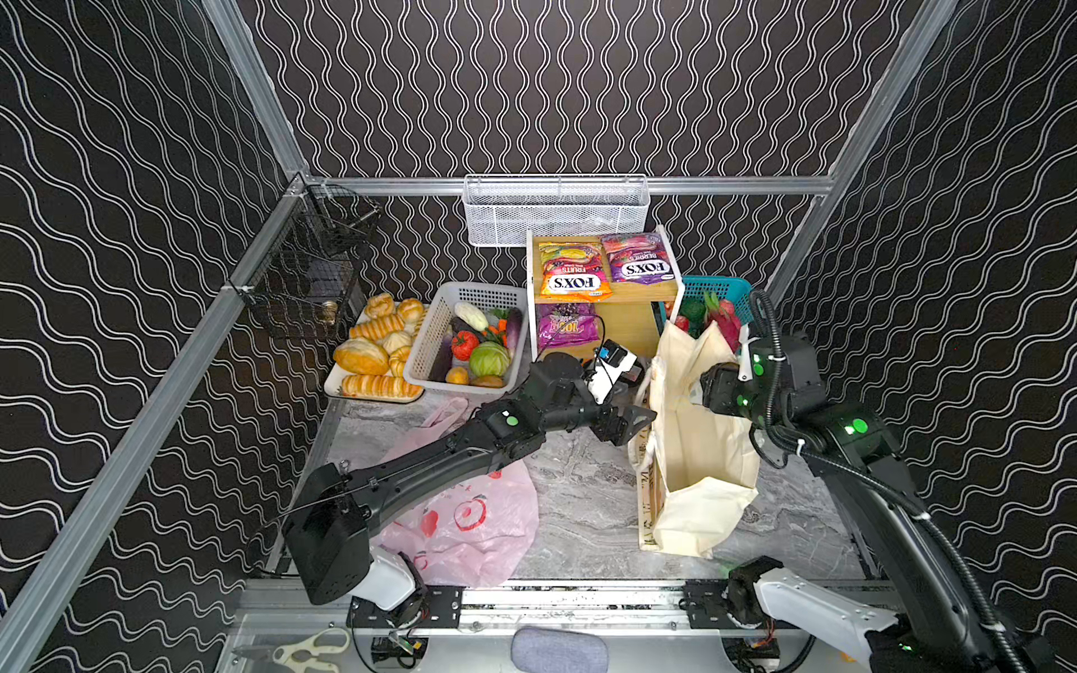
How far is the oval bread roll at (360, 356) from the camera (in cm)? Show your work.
Real size ≈ 13.0 cm
Edges: (334, 356), (387, 356)
Size in pixels = 387 - 334 = 53 px
Focal length ≈ 420 px
Depth = focal length * real size / size in pixels = 420 * 13.0 / 53 = 103.0 cm
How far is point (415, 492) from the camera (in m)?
0.47
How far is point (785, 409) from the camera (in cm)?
47.7
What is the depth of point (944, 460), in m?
0.69
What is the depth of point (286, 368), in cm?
90.8
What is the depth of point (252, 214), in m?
0.81
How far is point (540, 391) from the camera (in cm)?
55.6
